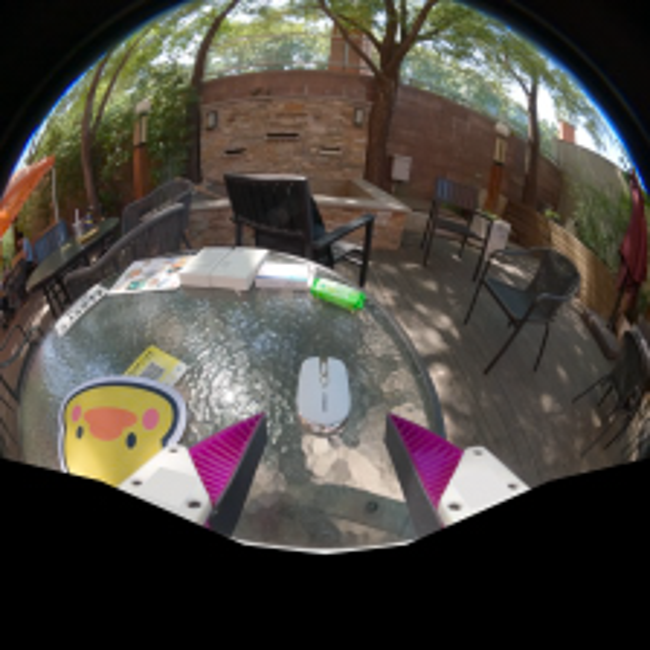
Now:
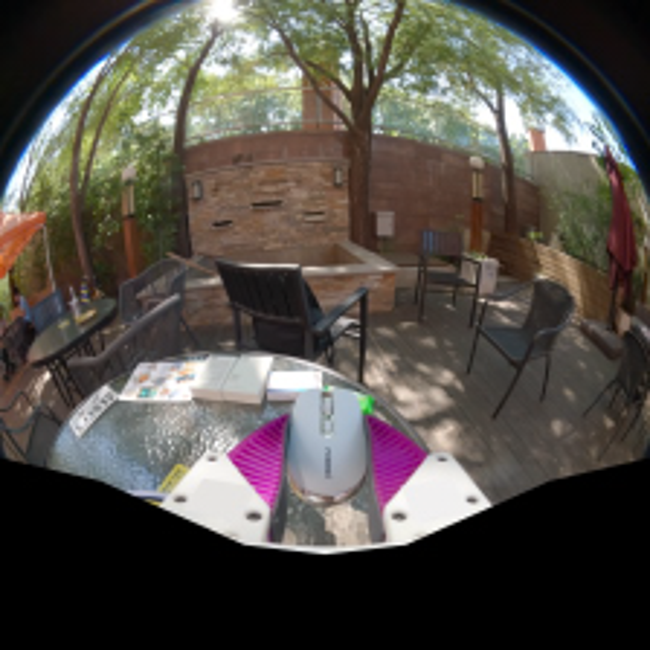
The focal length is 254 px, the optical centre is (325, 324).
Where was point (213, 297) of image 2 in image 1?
[218, 219]
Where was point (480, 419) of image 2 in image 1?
[471, 371]
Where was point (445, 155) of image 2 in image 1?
[472, 116]
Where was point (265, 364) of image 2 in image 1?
[259, 255]
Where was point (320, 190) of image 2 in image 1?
[338, 126]
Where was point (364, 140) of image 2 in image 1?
[389, 87]
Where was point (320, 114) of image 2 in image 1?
[347, 59]
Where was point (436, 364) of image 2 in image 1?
[435, 307]
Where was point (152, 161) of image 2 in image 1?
[168, 93]
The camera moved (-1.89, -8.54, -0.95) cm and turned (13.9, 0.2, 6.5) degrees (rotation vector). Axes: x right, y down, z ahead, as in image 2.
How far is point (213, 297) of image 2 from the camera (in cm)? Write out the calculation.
Same point in image 1: (218, 219)
Lens distortion: too large to triangulate
Estimated depth ~ 224.3 cm
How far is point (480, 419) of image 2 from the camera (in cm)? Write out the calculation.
Same point in image 1: (471, 371)
Lens distortion: too large to triangulate
Estimated depth ~ 121.3 cm
